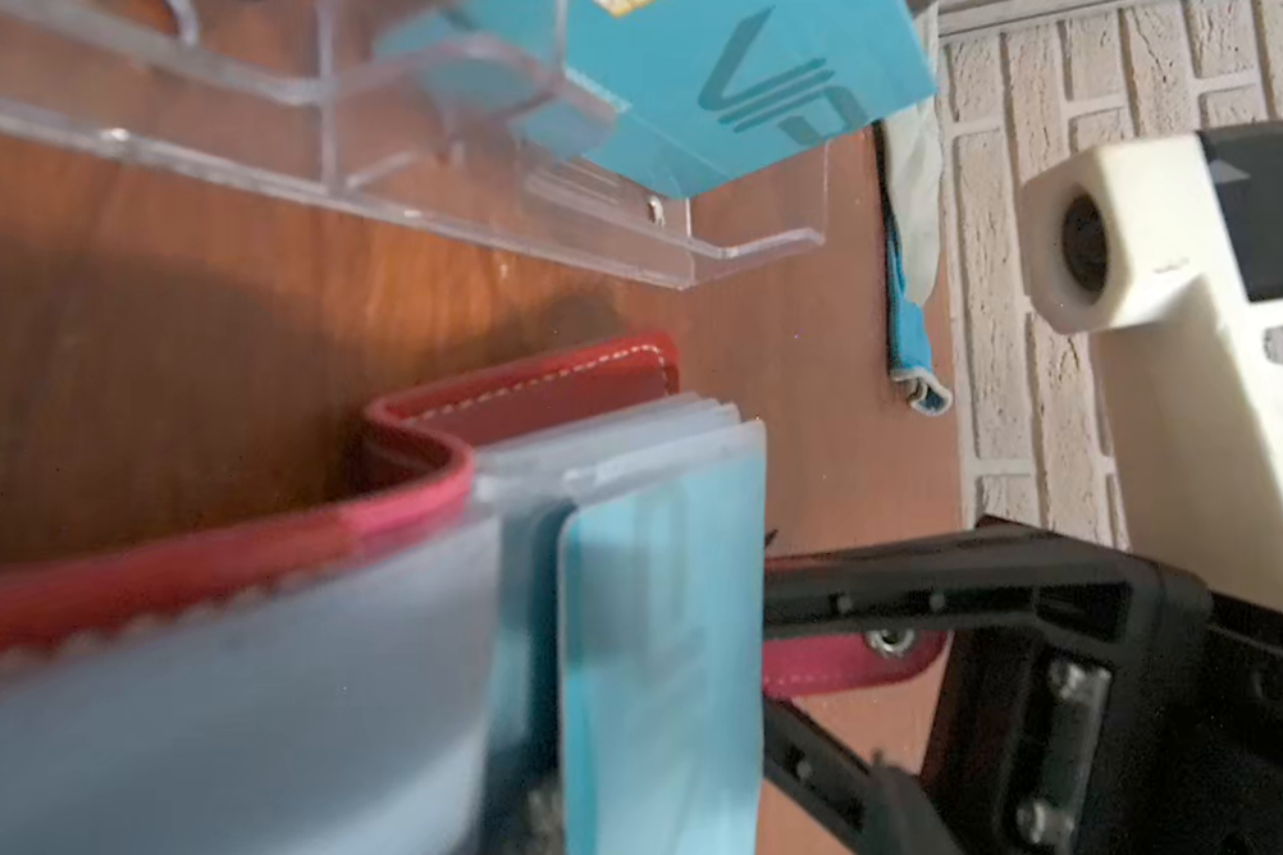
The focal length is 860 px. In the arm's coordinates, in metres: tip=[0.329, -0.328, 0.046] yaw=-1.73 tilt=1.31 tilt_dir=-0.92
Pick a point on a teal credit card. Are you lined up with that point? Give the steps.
Teal credit card: pixel (740, 33)
Spot straight below the gripper: (624, 809)
Error right in the picture ≈ -0.008 m (measured in the arm's xy plane; from this camera angle, the point appears right of the landing spot)
Error up in the picture ≈ 0.087 m
Picture right, in the arm's axes = (cos(yaw), sin(yaw)) = (cos(-1.73), sin(-1.73)) = (-0.159, -0.987)
Picture up, in the arm's axes = (-sin(yaw), cos(yaw)) = (0.987, -0.159)
Move = error right × picture right + error up × picture up = -0.008 × (-0.159, -0.987) + 0.087 × (0.987, -0.159) = (0.087, -0.006) m
New position = tip + move = (0.329, -0.328) + (0.087, -0.006) = (0.416, -0.334) m
Distance to move = √(0.087² + (-0.006)²) = 0.087 m
Lined up (within 0.02 m)? 0.087 ≥ 0.02, so no
